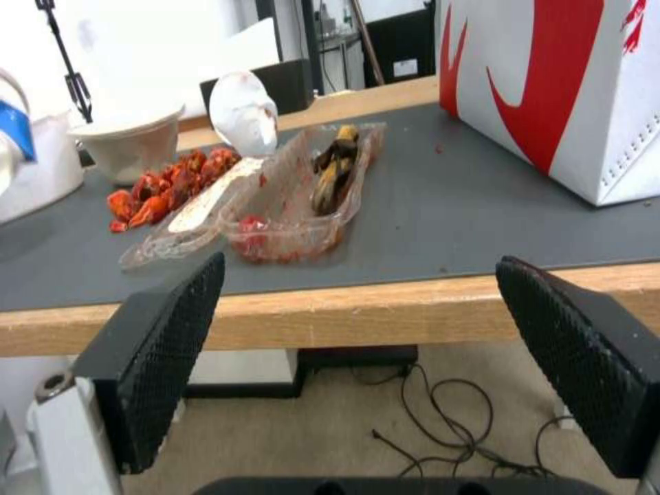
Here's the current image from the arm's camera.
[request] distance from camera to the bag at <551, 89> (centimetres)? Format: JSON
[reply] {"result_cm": 21.7}
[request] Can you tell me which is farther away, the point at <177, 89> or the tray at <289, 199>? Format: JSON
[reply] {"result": "point at <177, 89>"}
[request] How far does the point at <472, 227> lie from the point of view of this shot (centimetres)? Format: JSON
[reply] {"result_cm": 21.2}
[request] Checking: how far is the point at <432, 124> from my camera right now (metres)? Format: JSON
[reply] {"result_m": 0.419}
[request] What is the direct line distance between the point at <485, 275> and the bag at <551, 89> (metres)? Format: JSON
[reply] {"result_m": 0.118}
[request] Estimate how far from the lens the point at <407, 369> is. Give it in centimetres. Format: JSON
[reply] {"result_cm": 117.6}
